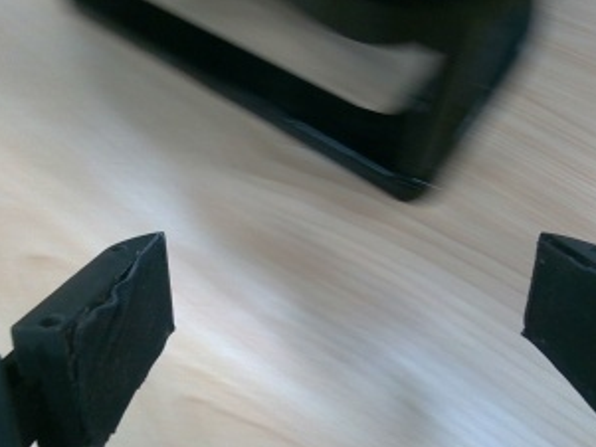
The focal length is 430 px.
does the point at column 183, row 412 sit closer to the lens than the point at column 248, row 123 does
Return a boolean.
true
How far is the point at column 377, row 210 from where the picture was taken?
7.7 inches
From the camera, how far is the point at column 464, row 323?
6.6 inches
